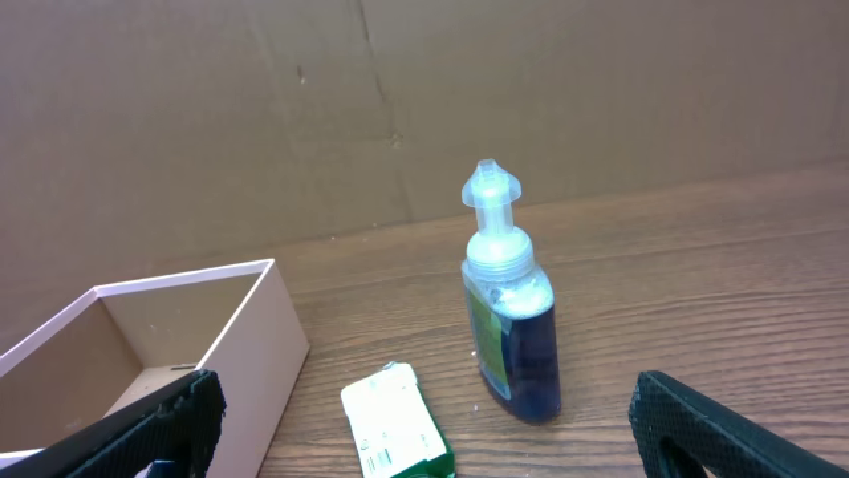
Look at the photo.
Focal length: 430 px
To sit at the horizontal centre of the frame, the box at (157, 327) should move right.
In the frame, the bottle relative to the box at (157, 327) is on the right.
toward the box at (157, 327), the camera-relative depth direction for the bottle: farther
